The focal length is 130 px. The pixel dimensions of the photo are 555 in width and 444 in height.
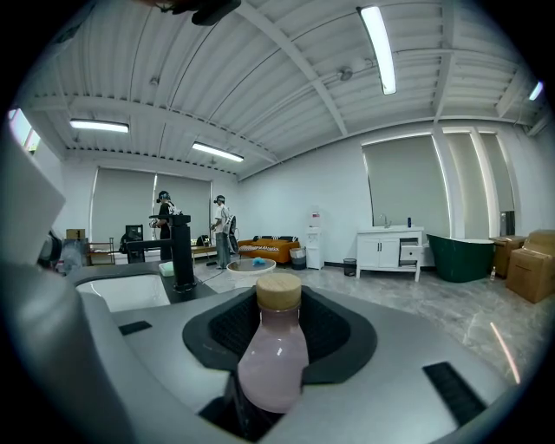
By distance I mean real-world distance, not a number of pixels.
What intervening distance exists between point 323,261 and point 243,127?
3.296 metres

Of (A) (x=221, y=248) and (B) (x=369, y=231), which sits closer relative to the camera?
(B) (x=369, y=231)

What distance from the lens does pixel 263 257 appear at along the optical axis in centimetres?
310.8

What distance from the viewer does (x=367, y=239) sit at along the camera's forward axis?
72.49 inches

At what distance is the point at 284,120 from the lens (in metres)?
2.126

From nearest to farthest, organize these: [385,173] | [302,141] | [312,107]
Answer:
[312,107], [385,173], [302,141]

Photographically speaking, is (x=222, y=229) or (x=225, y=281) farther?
(x=222, y=229)

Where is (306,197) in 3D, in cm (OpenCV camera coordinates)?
(65.3, -62.6, 311.9)

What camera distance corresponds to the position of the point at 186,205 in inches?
138.42

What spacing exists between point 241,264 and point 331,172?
2608 mm

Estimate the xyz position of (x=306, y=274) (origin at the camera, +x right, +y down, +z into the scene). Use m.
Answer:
(0.511, 0.984, 2.377)

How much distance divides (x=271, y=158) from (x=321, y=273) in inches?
119.72

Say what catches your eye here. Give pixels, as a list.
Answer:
- bottle (273, 364)

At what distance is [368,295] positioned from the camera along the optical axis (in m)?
1.368

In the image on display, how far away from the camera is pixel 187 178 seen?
3.499 metres

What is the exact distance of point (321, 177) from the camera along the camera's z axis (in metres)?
2.879

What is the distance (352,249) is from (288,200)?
196.6 centimetres

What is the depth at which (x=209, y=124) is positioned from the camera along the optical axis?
6.550ft
